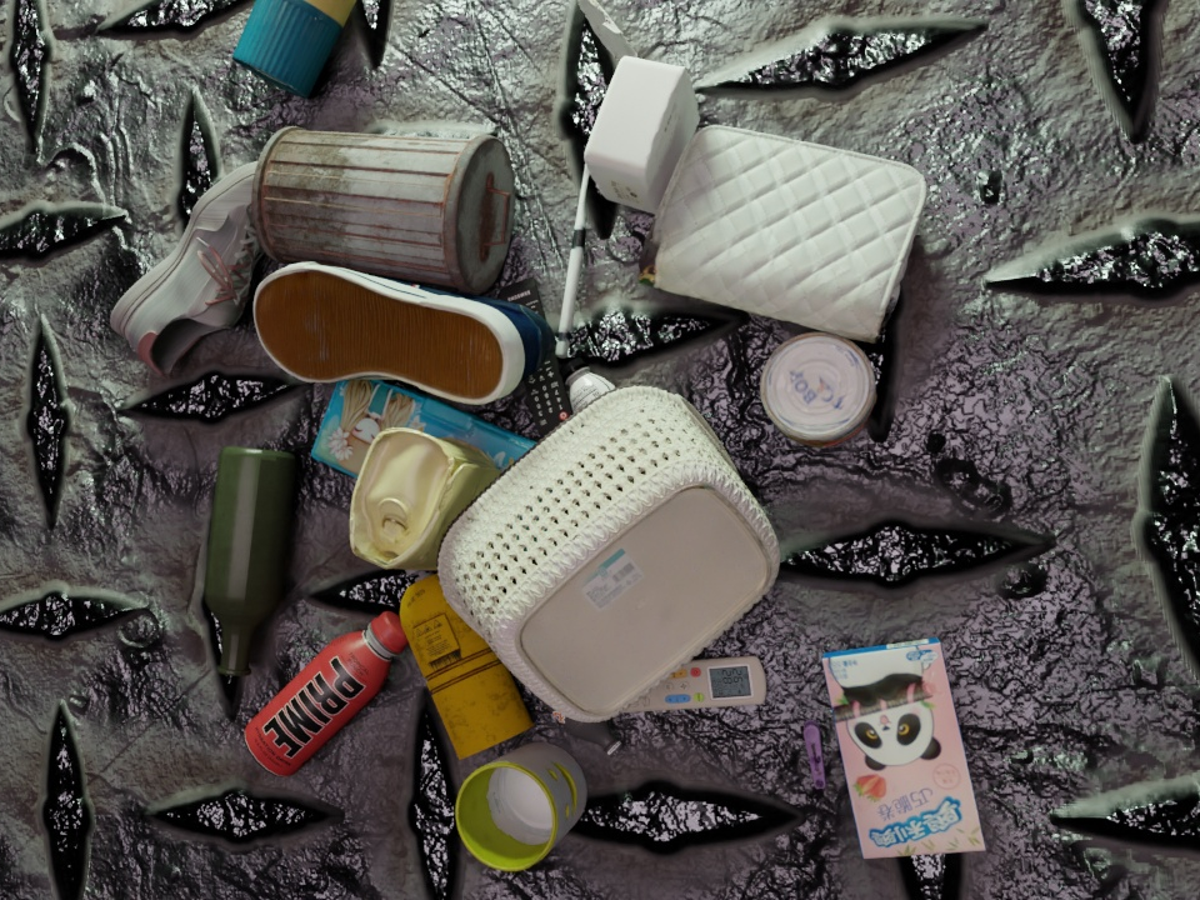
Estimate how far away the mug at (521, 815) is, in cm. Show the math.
Opposite edges: (455, 807), (585, 807)
Real span ≈ 10.5 cm
Apparent span = 585 - 455 = 130 px
Focal length ≈ 1150 px
Depth = focal length * real span / apparent span = 1150 * 10.5 / 130 = 92.9 cm
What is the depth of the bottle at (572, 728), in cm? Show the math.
Opposite edges: (521, 695), (622, 742)
Real span ≈ 9.3 cm
Apparent span = sqrt((622 - 521)^2 + (742 - 695)^2) = 111 px
Depth = focal length * real span / apparent span = 1150 * 9.3 / 111 = 96.4 cm
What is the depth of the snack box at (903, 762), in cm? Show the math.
Opposite edges: (879, 646), (924, 854)
Real span ≈ 16.0 cm
Apparent span = sqrt((924 - 879)^2 + (854 - 646)^2) = 213 px
Depth = focal length * real span / apparent span = 1150 * 16.0 / 213 = 86.4 cm
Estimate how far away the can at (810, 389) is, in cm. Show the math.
Opposite edges: (759, 390), (876, 390)
Real span ≈ 9.1 cm
Apparent span = 876 - 759 = 117 px
Depth = focal length * real span / apparent span = 1150 * 9.1 / 117 = 89.4 cm
